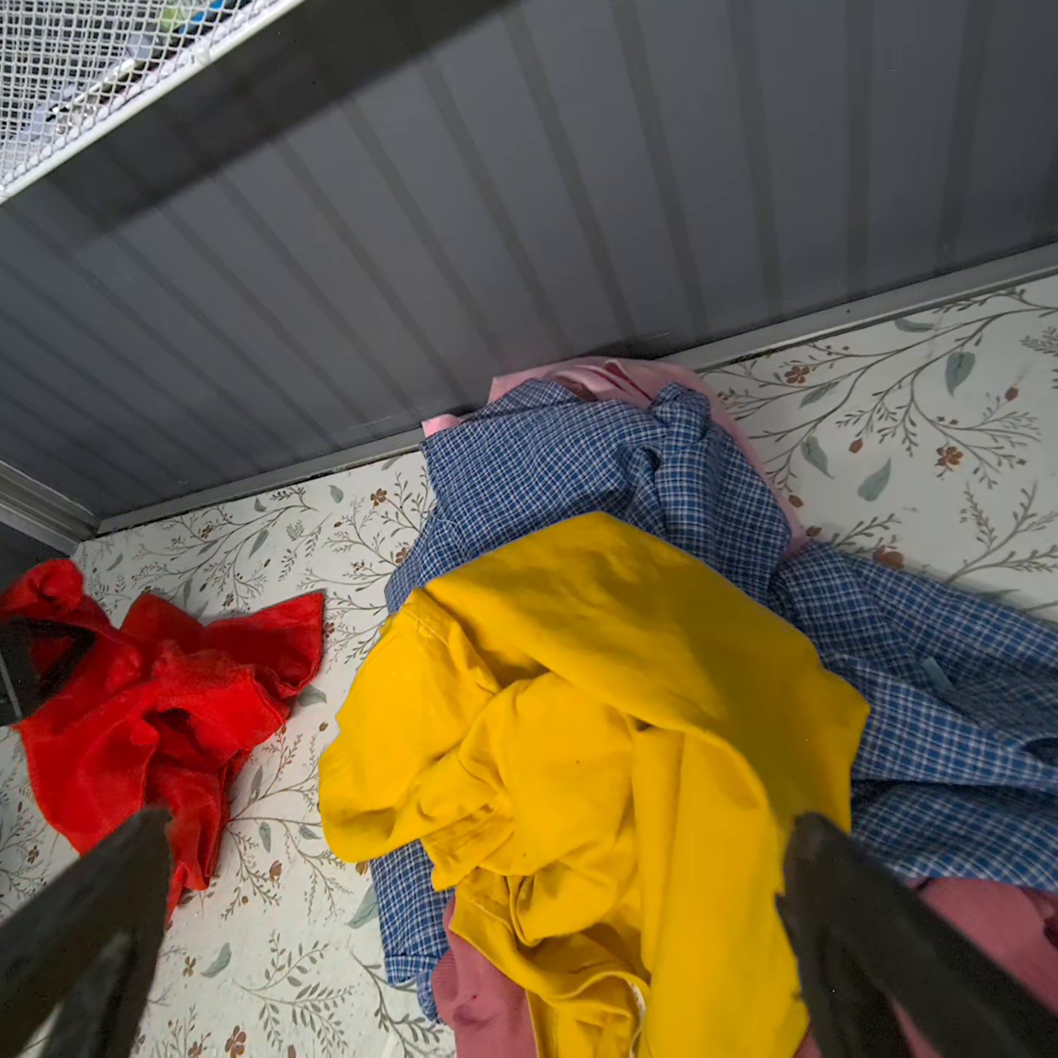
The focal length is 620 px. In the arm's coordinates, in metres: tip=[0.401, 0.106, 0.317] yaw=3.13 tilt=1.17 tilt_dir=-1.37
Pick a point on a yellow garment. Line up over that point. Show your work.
Yellow garment: pixel (598, 726)
Going straight down, the gripper lands at: (690, 926)
Error right in the picture: about -0.024 m
Error up in the picture: about 0.069 m
Picture right, in the arm's axes = (cos(yaw), sin(yaw)) = (cos(3.13), sin(3.13)) = (-1.000, 0.012)
Picture up, in the arm's axes = (-sin(yaw), cos(yaw)) = (-0.012, -1.000)
Move = error right * picture right + error up * picture up = -0.024 * (-1.000, 0.012) + 0.069 * (-0.012, -1.000) = (0.023, -0.069) m
Goal = tip + move = (0.401, 0.106) + (0.023, -0.069) = (0.424, 0.037) m
Length of the move = sqrt(0.023^2 + (-0.069)^2) = 0.073 m
Already lined up (within 0.02 m)? 0.073 >= 0.02, so no
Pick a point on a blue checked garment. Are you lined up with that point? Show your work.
Blue checked garment: pixel (1027, 761)
Going straight down, the gripper lands at: (690, 926)
Error right in the picture: about 0.132 m
Error up in the picture: about 0.051 m
Picture right, in the arm's axes = (cos(yaw), sin(yaw)) = (cos(3.13), sin(3.13)) = (-1.000, 0.012)
Picture up, in the arm's axes = (-sin(yaw), cos(yaw)) = (-0.012, -1.000)
Move = error right * picture right + error up * picture up = 0.132 * (-1.000, 0.012) + 0.051 * (-0.012, -1.000) = (-0.133, -0.049) m
Goal = tip + move = (0.401, 0.106) + (-0.133, -0.049) = (0.268, 0.057) m
Length of the move = sqrt((-0.133)^2 + (-0.049)^2) = 0.142 m
Lined up (within 0.02 m)? 0.142 >= 0.02, so no
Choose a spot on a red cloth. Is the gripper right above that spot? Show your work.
Red cloth: pixel (182, 692)
Going straight down, the gripper lands at: (690, 926)
Error right in the picture: about -0.356 m
Error up in the picture: about 0.157 m
Picture right, in the arm's axes = (cos(yaw), sin(yaw)) = (cos(3.13), sin(3.13)) = (-1.000, 0.012)
Picture up, in the arm's axes = (-sin(yaw), cos(yaw)) = (-0.012, -1.000)
Move = error right * picture right + error up * picture up = -0.356 * (-1.000, 0.012) + 0.157 * (-0.012, -1.000) = (0.354, -0.161) m
Goal = tip + move = (0.401, 0.106) + (0.354, -0.161) = (0.755, -0.055) m
Length of the move = sqrt(0.354^2 + (-0.161)^2) = 0.389 m
Lined up (within 0.02 m)? 0.389 >= 0.02, so no
